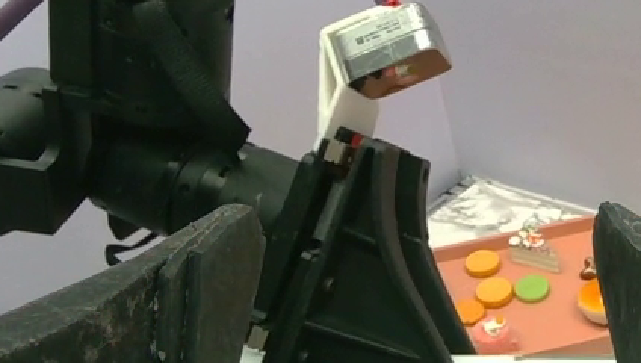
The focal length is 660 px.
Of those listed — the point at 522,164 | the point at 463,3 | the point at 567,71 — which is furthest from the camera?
the point at 522,164

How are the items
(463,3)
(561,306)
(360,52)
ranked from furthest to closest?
(463,3)
(561,306)
(360,52)

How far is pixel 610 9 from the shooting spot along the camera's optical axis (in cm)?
75.0

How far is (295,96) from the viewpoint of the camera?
0.942m

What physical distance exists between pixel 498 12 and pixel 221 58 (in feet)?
2.299

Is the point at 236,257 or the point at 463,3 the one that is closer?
the point at 236,257

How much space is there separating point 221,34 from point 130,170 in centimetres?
7.6

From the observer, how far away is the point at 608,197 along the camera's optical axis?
908mm

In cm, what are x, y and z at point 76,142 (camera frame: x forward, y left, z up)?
(31.7, 10.6, 1.8)

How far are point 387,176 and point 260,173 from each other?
0.062m

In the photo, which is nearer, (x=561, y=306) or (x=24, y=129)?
(x=24, y=129)

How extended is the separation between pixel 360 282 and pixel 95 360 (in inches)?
7.29

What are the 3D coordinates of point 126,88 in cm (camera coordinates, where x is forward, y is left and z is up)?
(29.4, 8.0, 4.0)

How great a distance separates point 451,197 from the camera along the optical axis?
1119mm

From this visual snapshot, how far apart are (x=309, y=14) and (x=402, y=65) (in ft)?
2.231

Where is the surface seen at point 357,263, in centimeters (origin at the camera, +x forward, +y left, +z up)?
(26.9, -1.6, -3.3)

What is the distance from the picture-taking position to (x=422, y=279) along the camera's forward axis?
307mm

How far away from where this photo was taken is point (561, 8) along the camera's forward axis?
80.8cm

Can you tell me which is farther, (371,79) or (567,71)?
(567,71)

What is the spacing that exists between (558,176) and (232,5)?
791 mm

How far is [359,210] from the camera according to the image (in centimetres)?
26.8

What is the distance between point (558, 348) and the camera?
0.710m

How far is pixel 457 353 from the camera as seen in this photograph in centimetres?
29.7
